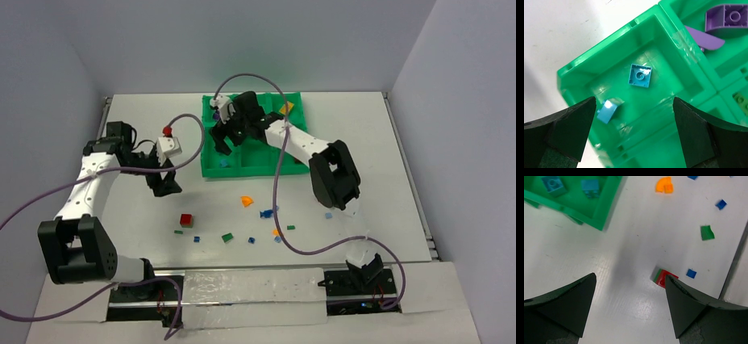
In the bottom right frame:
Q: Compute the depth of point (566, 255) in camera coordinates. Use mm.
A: 281
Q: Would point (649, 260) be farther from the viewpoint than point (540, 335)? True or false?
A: True
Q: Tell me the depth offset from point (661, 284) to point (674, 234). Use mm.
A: 40
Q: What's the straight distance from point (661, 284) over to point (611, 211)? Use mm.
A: 181
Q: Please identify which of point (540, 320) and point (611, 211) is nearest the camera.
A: point (540, 320)
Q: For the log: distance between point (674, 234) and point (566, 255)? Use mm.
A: 232
